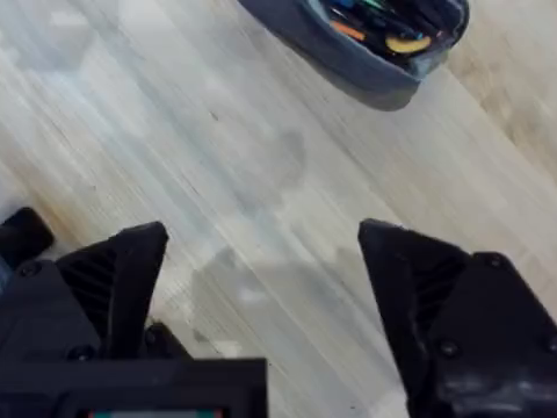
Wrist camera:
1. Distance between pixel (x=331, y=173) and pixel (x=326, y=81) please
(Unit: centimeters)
9.3 centimeters
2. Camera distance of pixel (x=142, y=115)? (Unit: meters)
0.418 meters
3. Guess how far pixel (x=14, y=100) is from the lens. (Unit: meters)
0.412 meters
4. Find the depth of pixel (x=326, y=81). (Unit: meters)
0.427 meters
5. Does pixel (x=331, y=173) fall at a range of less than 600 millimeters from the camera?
Yes
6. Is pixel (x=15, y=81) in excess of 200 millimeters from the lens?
Yes
